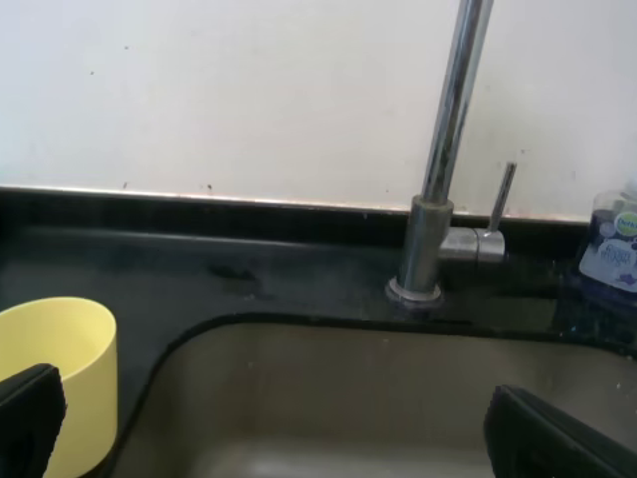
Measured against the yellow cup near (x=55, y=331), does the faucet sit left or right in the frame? Right.
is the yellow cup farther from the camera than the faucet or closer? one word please Closer.
